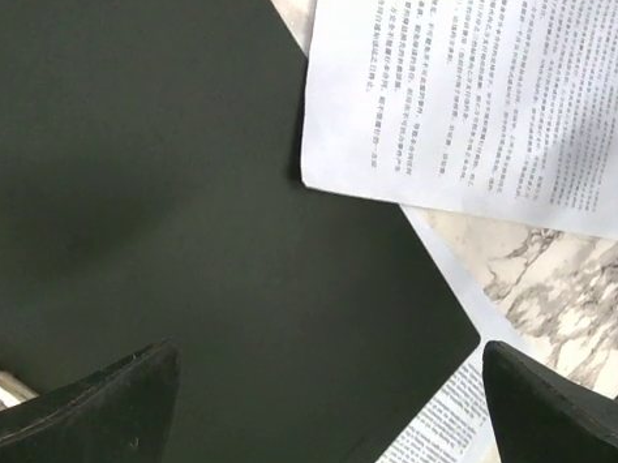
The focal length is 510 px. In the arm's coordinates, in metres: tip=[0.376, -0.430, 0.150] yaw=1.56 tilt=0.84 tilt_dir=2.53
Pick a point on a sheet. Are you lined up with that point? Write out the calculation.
Sheet: pixel (472, 90)
Spot straight below the gripper: (205, 279)
Offset right in the picture ≈ 0.169 m
Offset up in the picture ≈ 0.101 m
Picture right, in the arm's axes = (cos(yaw), sin(yaw)) = (cos(1.56), sin(1.56)) = (0.011, 1.000)
Picture up, in the arm's axes = (-sin(yaw), cos(yaw)) = (-1.000, 0.011)
Move = offset right × picture right + offset up × picture up = 0.169 × (0.011, 1.000) + 0.101 × (-1.000, 0.011) = (-0.099, 0.170) m
Goal = tip + move = (0.376, -0.430) + (-0.099, 0.170) = (0.277, -0.260) m
Distance to move = √((-0.099)² + 0.170²) = 0.197 m
Lined up (within 0.02 m)? 0.197 ≥ 0.02, so no
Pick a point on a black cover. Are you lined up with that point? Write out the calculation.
Black cover: pixel (121, 205)
Spot straight below the gripper: (205, 279)
Offset right in the picture ≈ -0.035 m
Offset up in the picture ≈ 0.038 m
Picture right, in the arm's axes = (cos(yaw), sin(yaw)) = (cos(1.56), sin(1.56)) = (0.011, 1.000)
Picture up, in the arm's axes = (-sin(yaw), cos(yaw)) = (-1.000, 0.011)
Move = offset right × picture right + offset up × picture up = -0.035 × (0.011, 1.000) + 0.038 × (-1.000, 0.011) = (-0.038, -0.035) m
Goal = tip + move = (0.376, -0.430) + (-0.038, -0.035) = (0.338, -0.465) m
Distance to move = √((-0.038)² + (-0.035)²) = 0.052 m
Lined up (within 0.02 m)? 0.052 ≥ 0.02, so no
